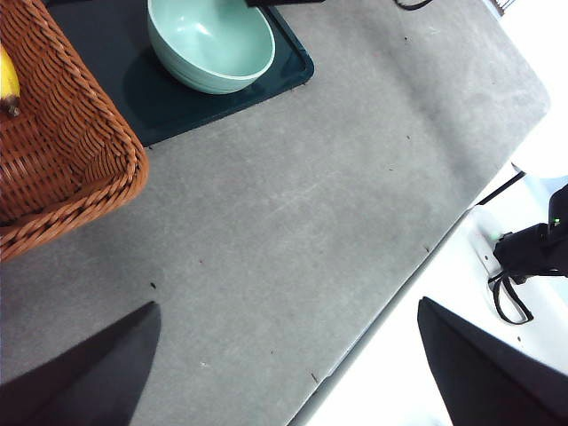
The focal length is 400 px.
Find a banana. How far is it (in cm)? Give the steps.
Pixel: (9, 77)
Opposite edges: (10, 58), (10, 115)
Span in the image = 115 - 58 = 57 px
Actual span: about 4.1 cm
Depth = focal length * actual span / span in the image = 400 * 4.1 / 57 = 28.8 cm
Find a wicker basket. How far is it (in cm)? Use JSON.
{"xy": [74, 161], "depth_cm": 30.3}
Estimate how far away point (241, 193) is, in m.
0.387
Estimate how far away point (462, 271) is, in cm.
50.3
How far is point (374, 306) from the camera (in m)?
0.414
